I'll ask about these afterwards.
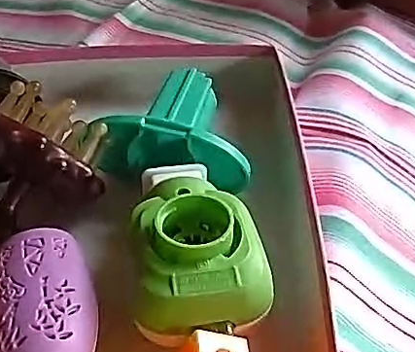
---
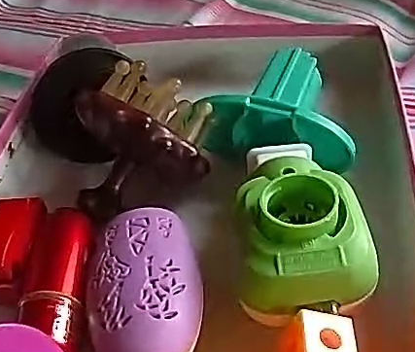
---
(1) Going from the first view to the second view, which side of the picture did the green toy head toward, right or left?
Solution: right
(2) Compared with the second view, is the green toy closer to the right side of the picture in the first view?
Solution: no
